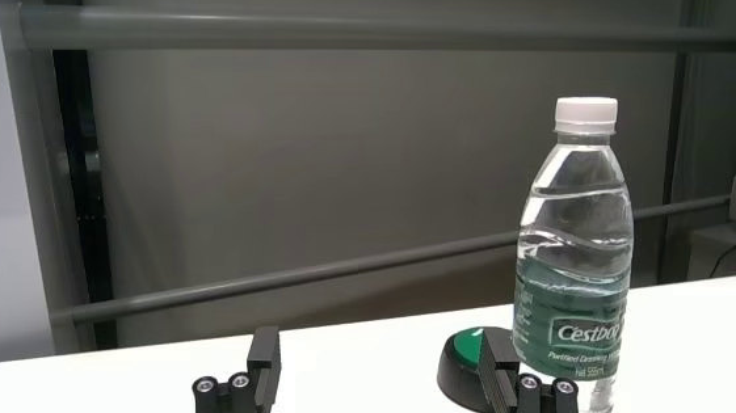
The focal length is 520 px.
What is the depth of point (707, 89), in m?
1.292
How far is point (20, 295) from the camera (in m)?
0.444
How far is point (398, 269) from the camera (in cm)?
102.2
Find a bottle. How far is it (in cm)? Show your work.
Position in the image: (573, 281)
Edge pixels: (516, 279), (628, 287)
Size in the image = √((628 − 516)² + (287 − 279)²) = 112 px
True size ≈ 5.9 cm
Distance from the camera = focal length × true size ÷ size in the image = 520 × 5.9 ÷ 112 = 27.4 cm
